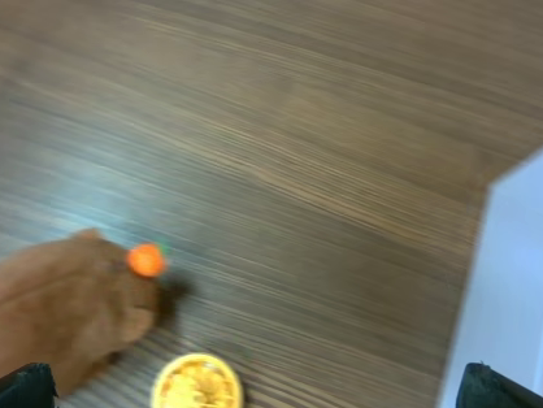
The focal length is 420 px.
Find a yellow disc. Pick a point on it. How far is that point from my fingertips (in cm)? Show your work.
Where the fingertips would meet: pixel (255, 384), depth ≈ 9.5 cm
Yellow disc: pixel (196, 391), depth ≈ 24.3 cm
Forward = object depth - fingertip depth = 24.3 - 9.5 = 14.8 cm
Right of the fingertips ≈ -3.5 cm
Down from the fingertips ≈ 5.7 cm
Total distance = √(forward² + right² + down²) = √(14.8² + (-3.5)² + 5.7²) = 16.2 cm
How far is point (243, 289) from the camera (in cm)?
28.9
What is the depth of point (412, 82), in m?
0.352
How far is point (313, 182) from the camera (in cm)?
31.7
